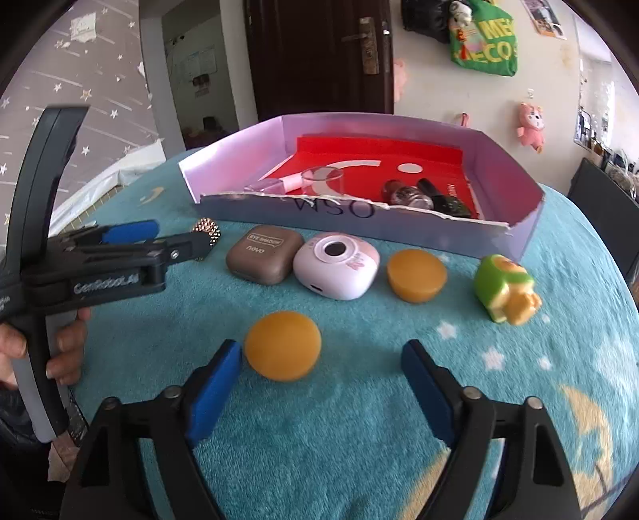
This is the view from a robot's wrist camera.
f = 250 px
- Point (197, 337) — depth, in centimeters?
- Looks like 13.6 centimeters.
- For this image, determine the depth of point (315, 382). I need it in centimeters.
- Maybe 11.3 centimeters.
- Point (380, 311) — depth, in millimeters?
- 140 millimeters.
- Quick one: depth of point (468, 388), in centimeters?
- It's 6.8 centimeters away.
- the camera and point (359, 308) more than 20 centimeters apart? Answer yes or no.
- No
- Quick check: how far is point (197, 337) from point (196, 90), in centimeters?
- That's roughly 492.6 centimeters.
